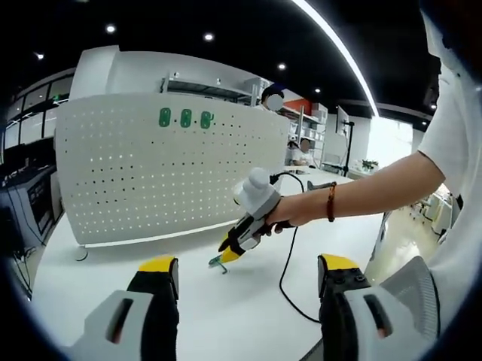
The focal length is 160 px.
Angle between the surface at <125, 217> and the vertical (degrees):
0
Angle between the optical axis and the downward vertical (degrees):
74
